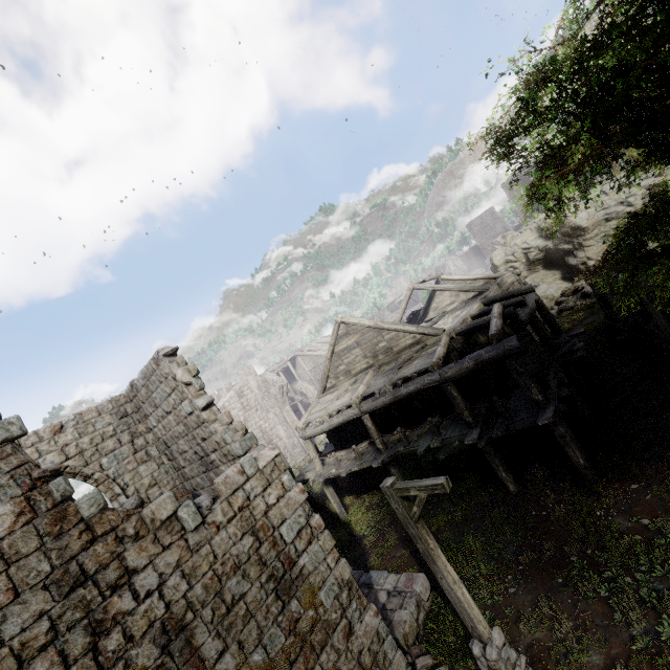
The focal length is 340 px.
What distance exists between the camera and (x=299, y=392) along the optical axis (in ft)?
158

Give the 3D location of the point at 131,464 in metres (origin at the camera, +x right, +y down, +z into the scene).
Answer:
(-6.63, 4.21, 10.91)

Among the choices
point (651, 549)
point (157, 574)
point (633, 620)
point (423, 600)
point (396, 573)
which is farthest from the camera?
point (396, 573)

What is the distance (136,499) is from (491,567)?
9.49 meters

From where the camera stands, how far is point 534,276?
31734mm

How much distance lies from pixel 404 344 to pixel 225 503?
10.5 metres

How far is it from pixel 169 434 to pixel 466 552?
10050 millimetres

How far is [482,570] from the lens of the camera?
379 inches

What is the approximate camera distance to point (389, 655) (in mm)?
7809

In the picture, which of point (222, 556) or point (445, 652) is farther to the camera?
point (445, 652)

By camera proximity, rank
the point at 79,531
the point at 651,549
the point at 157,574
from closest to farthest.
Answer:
1. the point at 79,531
2. the point at 157,574
3. the point at 651,549

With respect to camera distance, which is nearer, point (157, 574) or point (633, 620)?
point (157, 574)

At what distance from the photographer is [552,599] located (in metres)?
7.81

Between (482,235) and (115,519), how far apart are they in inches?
2998

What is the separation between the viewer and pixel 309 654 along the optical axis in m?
6.76

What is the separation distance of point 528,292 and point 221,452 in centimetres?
1496

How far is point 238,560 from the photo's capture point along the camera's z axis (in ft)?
21.9

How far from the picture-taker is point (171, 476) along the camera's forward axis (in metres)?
11.5

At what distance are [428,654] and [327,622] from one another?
3187mm

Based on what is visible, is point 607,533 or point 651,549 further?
point 607,533

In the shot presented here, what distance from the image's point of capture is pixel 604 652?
6.36m

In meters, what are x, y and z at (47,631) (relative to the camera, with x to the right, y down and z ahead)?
(-4.07, 4.21, 4.75)

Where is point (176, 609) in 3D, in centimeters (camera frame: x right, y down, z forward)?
(-272, 472, 575)
